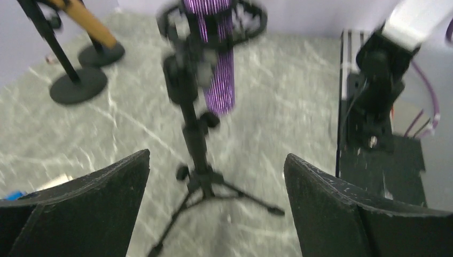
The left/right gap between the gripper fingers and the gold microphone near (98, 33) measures 9 in to the left.
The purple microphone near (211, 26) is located 4 in from the end effector's fingertips.
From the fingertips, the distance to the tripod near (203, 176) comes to 5 in.
